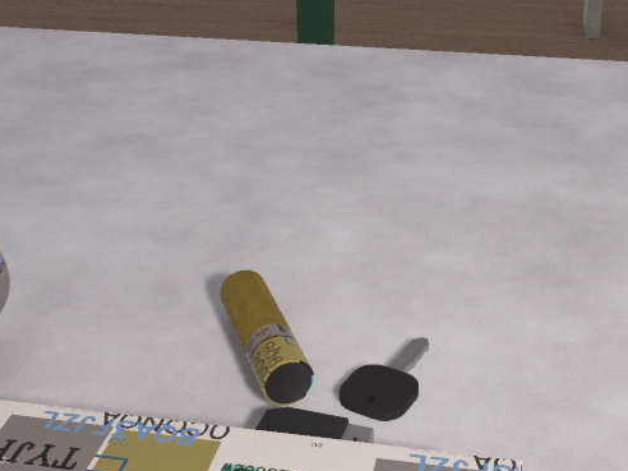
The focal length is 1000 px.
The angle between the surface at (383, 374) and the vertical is 89 degrees.
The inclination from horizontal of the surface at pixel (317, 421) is 0 degrees.
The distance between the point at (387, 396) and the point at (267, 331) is 4.8 cm.
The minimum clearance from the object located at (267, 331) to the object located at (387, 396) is 0.9 cm.
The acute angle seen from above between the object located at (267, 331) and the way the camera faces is 17 degrees.
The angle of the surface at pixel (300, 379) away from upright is 0 degrees.
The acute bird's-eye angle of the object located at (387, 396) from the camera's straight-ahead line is 32 degrees.
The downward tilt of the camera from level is 28 degrees.
